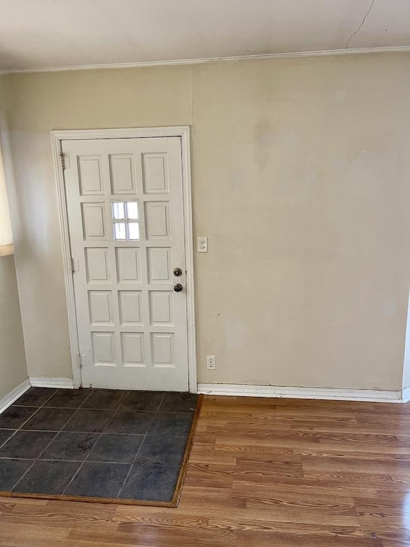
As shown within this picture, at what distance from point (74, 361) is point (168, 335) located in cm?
84

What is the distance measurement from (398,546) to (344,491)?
34cm

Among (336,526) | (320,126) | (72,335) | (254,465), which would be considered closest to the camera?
(336,526)

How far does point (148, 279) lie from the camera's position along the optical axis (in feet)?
9.40

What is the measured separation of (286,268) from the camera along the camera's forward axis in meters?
2.72

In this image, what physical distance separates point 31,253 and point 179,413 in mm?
1730

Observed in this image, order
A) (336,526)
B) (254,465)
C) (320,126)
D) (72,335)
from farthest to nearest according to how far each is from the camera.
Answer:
(72,335), (320,126), (254,465), (336,526)

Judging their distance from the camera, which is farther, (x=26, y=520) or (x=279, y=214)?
(x=279, y=214)

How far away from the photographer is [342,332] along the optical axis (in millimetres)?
2754

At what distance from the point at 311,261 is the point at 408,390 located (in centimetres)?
126

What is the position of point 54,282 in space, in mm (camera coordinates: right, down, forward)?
(-1223, 73, 2959)

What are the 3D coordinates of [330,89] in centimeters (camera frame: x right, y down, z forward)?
(86, -126, 248)

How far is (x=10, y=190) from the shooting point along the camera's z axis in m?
2.86

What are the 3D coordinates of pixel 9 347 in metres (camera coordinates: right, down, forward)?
(-1.56, 0.59, 2.90)

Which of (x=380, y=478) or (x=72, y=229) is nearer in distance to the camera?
(x=380, y=478)

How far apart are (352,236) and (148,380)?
1.95 m

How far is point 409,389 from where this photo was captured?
9.21 feet

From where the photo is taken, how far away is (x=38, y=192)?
112 inches

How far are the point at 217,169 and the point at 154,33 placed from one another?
0.92 meters

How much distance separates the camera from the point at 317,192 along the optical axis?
8.53ft

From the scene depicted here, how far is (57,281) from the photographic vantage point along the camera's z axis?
296 centimetres

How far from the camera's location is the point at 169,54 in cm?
245
